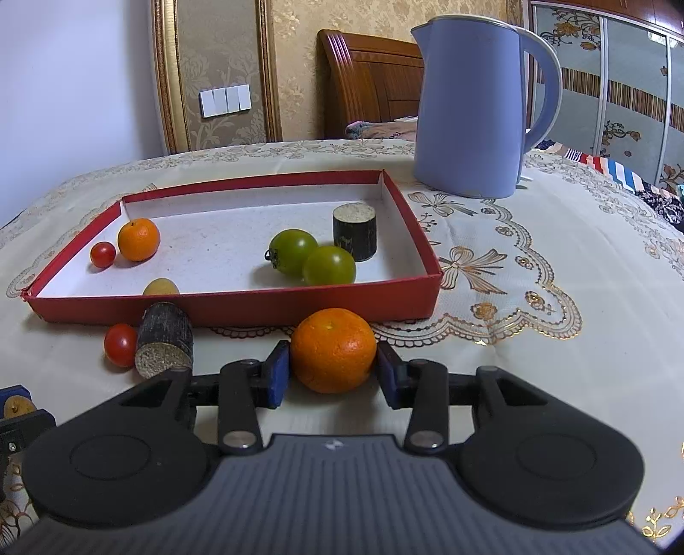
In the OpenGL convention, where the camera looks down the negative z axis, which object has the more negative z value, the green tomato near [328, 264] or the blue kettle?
The blue kettle.
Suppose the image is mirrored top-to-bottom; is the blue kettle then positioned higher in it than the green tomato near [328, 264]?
No.
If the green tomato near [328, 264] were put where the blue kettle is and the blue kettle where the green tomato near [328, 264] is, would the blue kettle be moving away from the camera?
No.
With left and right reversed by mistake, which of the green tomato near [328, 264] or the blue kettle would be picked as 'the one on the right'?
The green tomato.
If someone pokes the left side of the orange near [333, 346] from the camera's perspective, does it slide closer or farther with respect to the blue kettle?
Closer.
